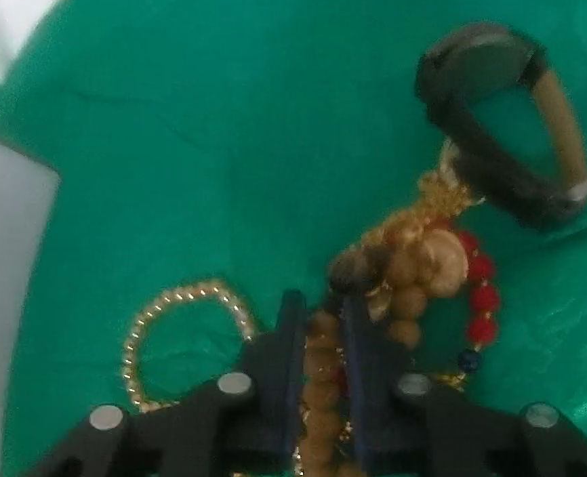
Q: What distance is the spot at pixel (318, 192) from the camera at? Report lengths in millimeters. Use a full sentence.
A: Seen from the camera, the spot at pixel (318, 192) lies at a depth of 167 mm.
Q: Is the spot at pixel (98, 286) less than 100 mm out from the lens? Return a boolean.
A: False
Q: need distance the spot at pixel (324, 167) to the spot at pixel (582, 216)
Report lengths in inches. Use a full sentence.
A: The vector from the spot at pixel (324, 167) to the spot at pixel (582, 216) has a length of 4 in.
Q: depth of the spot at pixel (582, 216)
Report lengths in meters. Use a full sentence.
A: The distance between the lens and the spot at pixel (582, 216) is 0.12 m.
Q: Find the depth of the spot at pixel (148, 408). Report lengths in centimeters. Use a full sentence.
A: The estimated depth of the spot at pixel (148, 408) from the camera is 18 cm.
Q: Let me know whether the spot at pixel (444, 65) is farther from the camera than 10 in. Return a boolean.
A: False
